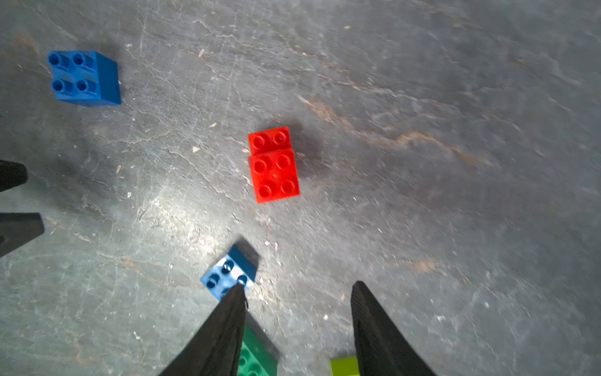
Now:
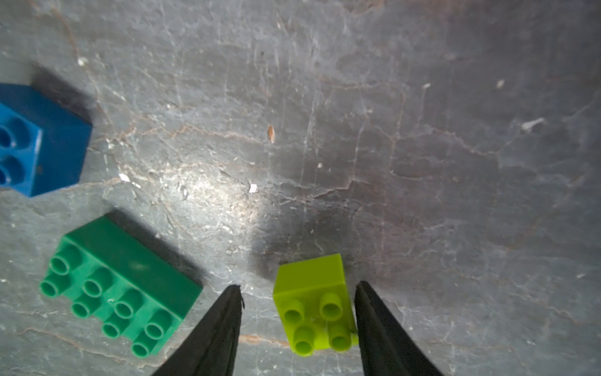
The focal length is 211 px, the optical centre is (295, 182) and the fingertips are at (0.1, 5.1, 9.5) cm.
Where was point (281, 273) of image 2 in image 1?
[331, 367]
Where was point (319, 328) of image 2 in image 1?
out of view
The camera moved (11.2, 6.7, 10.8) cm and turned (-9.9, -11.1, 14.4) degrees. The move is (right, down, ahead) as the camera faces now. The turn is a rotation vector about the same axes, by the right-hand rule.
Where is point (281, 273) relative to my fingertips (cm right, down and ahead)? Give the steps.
Match in image 1: (331, 367)
Lens distortion: small
Without the rotation = (331, 367) rotated by (9.9, 11.1, -14.4) degrees = (407, 303)
Shift in x = 407 - 281 = 126 px
Pixels from centre = 407 - 295 = 112 px
Depth = (focal length * move right - pixels from centre * move ahead) / shift = (211 * 11.2 - 112 * 10.8) / 126 = (2363.2 - 1209.6) / 126 = 1153.6 / 126 = 9.2 cm
Right of the camera ≈ -0.6 cm
Down from the camera ≈ 3.7 cm
Offset = (right, down, depth) - fingertips = (-0.6, 3.7, 9.2) - (0.1, 5.1, 9.5) = (-0.7, -1.4, -0.3) cm
Is that point where the fingertips would close? maybe
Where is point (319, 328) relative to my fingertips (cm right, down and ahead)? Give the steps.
Match in image 1: out of view, so can't triangulate
Depth by eye ≈ 8.8 cm
Right of the camera ≈ 1.0 cm
Down from the camera ≈ 5.7 cm
Offset = (right, down, depth) - fingertips = (1.0, 5.7, 8.8) - (0.1, 5.1, 9.5) = (0.9, 0.6, -0.7) cm
Is that point where the fingertips would close? yes
